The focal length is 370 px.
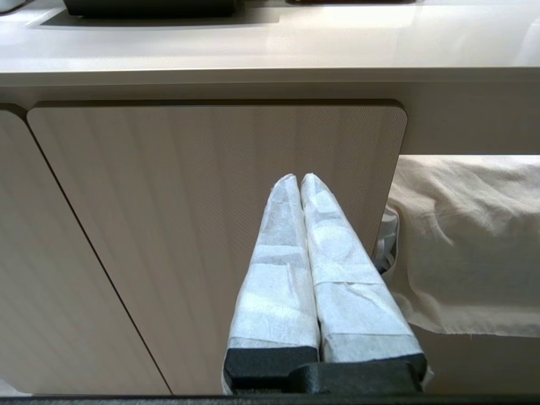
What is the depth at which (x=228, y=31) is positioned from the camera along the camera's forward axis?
0.441m

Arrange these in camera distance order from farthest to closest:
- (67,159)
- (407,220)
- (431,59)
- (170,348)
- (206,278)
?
(170,348) → (407,220) → (206,278) → (67,159) → (431,59)

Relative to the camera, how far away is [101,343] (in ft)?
2.499

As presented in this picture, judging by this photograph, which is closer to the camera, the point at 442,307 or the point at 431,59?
the point at 431,59

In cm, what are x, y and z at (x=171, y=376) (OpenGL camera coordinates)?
(-23.5, -41.4, -86.4)

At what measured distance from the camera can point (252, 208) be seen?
0.476 metres

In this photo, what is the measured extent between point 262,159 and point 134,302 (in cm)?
38.9

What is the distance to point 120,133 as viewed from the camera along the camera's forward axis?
40.2cm

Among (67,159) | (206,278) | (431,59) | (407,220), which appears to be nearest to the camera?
(431,59)

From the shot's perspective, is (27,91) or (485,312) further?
(485,312)

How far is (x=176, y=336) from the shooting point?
723 millimetres

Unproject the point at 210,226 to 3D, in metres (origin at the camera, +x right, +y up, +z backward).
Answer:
(-0.081, -0.033, -0.500)

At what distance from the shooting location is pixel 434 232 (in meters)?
0.675

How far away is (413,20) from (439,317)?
0.531 m

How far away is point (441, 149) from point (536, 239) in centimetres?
40.4

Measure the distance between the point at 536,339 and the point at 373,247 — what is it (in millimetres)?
462

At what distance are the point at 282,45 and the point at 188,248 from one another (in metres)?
0.302

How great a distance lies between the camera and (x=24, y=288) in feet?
2.069

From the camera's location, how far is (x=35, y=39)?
0.432 meters

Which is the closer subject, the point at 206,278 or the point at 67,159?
the point at 67,159

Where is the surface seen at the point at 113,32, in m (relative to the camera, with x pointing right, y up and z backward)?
(-0.190, 0.206, -0.445)

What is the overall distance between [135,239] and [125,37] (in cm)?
26.5

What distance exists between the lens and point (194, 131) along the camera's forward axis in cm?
40.0
